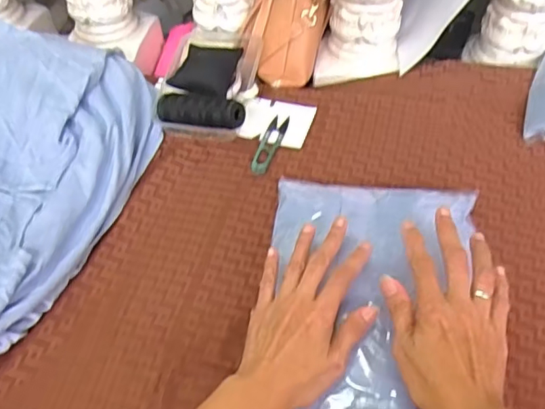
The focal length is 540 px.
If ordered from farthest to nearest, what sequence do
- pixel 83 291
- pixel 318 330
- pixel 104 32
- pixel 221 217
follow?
1. pixel 104 32
2. pixel 221 217
3. pixel 83 291
4. pixel 318 330

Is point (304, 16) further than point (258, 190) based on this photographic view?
Yes

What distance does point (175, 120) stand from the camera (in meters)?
0.667

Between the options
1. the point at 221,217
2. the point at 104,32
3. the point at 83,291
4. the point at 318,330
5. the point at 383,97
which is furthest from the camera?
the point at 104,32

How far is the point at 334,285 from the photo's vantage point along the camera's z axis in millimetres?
476

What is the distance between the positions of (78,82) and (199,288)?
0.296m

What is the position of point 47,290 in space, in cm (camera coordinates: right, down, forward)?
(-22.2, 8.5, 52.1)

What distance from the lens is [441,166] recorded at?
0.645 meters

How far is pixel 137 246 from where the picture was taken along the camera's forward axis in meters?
0.586

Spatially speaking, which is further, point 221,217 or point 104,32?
point 104,32

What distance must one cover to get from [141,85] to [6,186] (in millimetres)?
216

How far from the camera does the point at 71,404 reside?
479 millimetres

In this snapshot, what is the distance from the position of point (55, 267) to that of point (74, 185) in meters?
0.099

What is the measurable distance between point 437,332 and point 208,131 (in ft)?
1.296

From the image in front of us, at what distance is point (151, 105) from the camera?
27.37 inches

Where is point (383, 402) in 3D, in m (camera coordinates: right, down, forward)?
(0.093, 0.167, 0.455)

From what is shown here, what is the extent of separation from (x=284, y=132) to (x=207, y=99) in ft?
0.353

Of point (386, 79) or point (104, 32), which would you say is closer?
point (386, 79)

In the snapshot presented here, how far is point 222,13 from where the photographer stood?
30.08 inches

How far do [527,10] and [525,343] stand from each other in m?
0.404

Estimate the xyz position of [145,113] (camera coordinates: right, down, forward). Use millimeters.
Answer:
(-163, -117, 682)

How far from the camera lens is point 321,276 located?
482 millimetres

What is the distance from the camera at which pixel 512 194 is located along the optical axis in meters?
0.615
